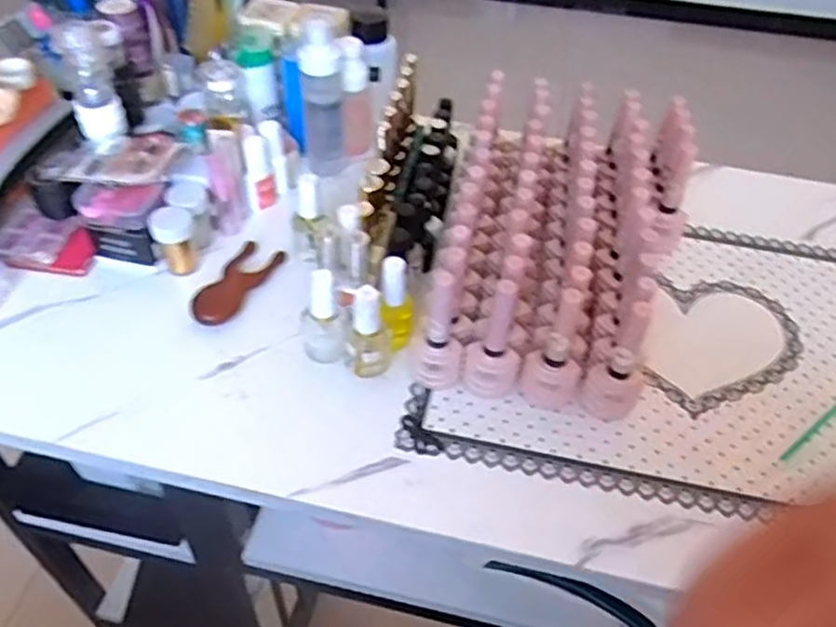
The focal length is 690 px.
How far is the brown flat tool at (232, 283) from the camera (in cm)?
53.1
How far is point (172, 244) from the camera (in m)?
0.531
